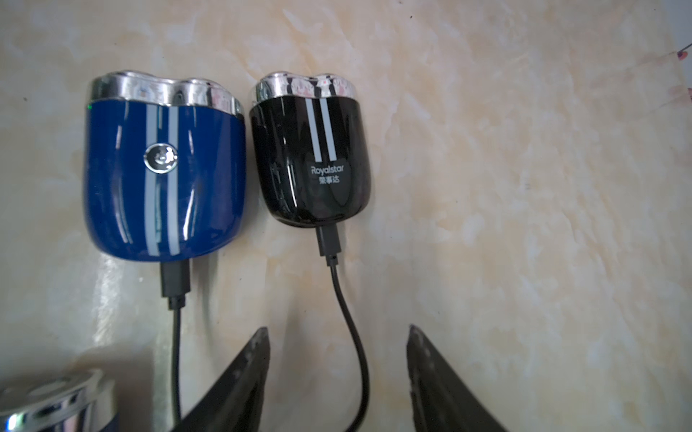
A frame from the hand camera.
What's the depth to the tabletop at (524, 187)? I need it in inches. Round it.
About 8 in.
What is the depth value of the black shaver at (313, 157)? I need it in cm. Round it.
Roughly 11 cm from the viewpoint.
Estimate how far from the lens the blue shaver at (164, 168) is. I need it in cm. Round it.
About 9 cm.
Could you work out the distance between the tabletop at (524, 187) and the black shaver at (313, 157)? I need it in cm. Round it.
About 18 cm, straight-line.
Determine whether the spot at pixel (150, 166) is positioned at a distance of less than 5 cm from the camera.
No.
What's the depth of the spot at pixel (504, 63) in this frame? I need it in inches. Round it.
Somewhere near 8 in.
